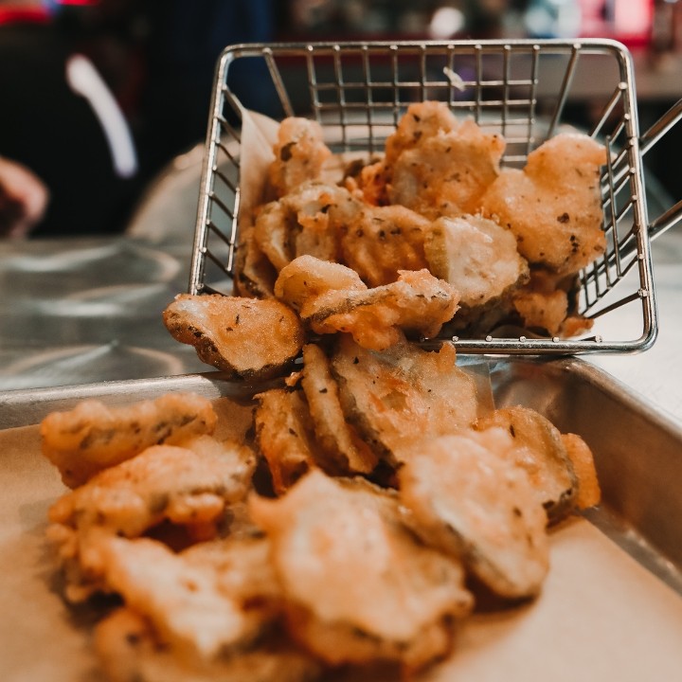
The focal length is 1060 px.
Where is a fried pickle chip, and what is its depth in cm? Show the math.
Position in the image: (358, 567)
Edge pixels: (252, 497), (449, 645)
Apparent span = sqrt((449 - 252)^2 + (645 - 497)^2) = 246 px
Actual span ≈ 5.0 cm
Distance = focal length * actual span / apparent span = 1060 * 5.0 / 246 = 21.5 cm
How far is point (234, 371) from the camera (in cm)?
28.3
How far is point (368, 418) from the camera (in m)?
0.257
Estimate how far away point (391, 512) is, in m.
0.234
